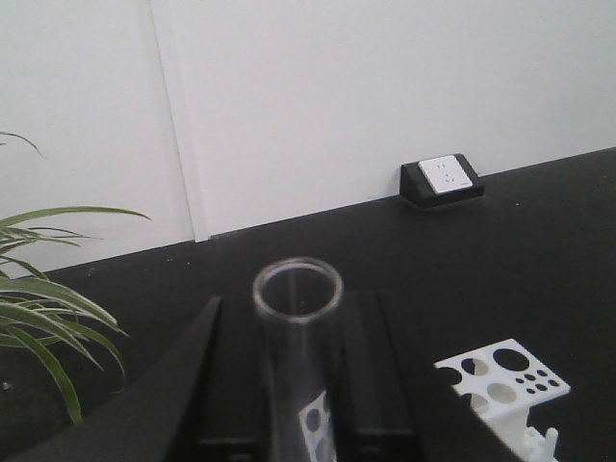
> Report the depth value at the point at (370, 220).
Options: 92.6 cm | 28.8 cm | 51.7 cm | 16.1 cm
92.6 cm
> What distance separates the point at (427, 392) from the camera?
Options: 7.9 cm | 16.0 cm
7.9 cm
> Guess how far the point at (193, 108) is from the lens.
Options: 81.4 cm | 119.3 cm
81.4 cm
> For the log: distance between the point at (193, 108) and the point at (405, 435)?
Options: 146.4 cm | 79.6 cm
79.6 cm
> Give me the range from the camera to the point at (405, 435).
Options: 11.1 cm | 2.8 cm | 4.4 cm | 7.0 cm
7.0 cm
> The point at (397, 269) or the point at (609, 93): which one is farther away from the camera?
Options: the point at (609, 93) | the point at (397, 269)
the point at (609, 93)
